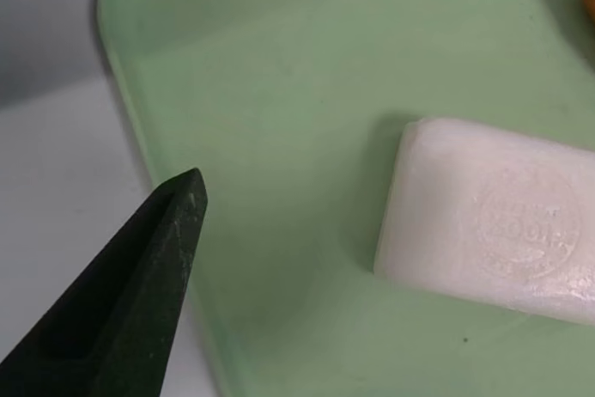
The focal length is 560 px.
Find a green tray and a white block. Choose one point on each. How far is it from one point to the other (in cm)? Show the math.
Green tray: at (319, 16), depth ≈ 21.2 cm
White block: at (502, 234), depth ≈ 18.7 cm
Difference in the image plane ≈ 10.4 cm
Depth difference = 21.2 − 18.7 = 2.5 cm
Straight-line distance = √(difference in the image plane² + depth difference²) = √(10.4² + 2.5²) = 10.7 cm
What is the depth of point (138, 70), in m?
0.206
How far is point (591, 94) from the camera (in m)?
0.218
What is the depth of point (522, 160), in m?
0.189
